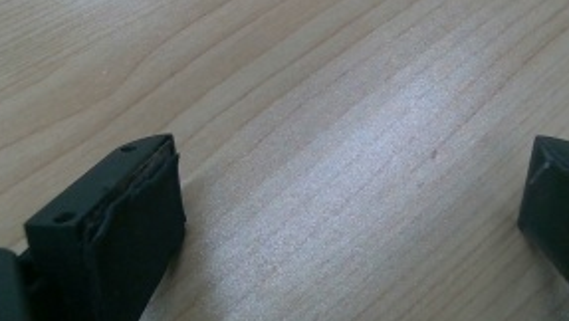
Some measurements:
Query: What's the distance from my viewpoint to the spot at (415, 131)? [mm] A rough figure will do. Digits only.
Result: 114
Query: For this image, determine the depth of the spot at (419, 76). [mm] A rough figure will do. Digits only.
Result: 121
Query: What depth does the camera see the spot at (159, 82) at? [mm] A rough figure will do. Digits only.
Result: 125
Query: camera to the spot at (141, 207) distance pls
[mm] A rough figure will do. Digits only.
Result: 80
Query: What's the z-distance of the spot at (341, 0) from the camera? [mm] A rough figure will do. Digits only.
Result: 134
